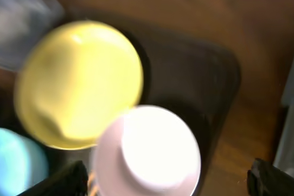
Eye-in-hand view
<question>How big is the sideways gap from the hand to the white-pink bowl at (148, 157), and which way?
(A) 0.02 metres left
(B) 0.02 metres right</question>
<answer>(A)</answer>
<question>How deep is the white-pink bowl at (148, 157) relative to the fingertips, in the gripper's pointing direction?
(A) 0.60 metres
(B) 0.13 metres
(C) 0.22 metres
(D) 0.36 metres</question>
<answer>(B)</answer>
